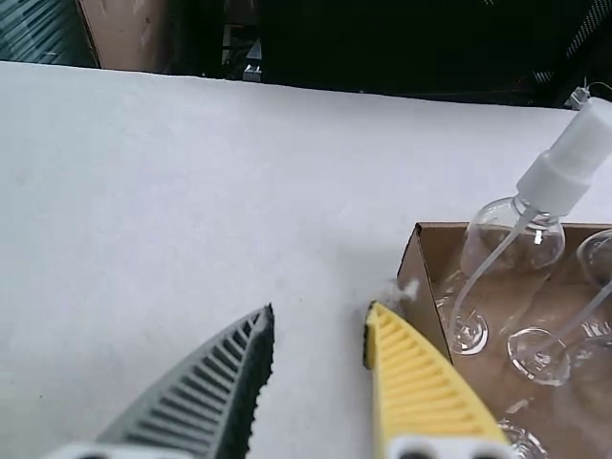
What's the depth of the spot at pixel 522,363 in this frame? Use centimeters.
24.7 cm
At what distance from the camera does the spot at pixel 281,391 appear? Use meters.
0.228 m
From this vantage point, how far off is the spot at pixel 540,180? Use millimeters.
170 mm
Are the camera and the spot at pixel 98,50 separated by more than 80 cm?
Yes
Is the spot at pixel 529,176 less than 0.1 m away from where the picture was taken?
No
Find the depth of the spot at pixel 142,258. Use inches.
11.1 in
